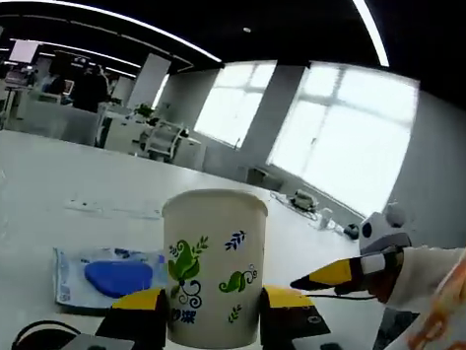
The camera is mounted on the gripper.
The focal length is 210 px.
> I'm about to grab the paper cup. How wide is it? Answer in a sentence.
To fit around the paper cup, the fingers should spread 48mm.
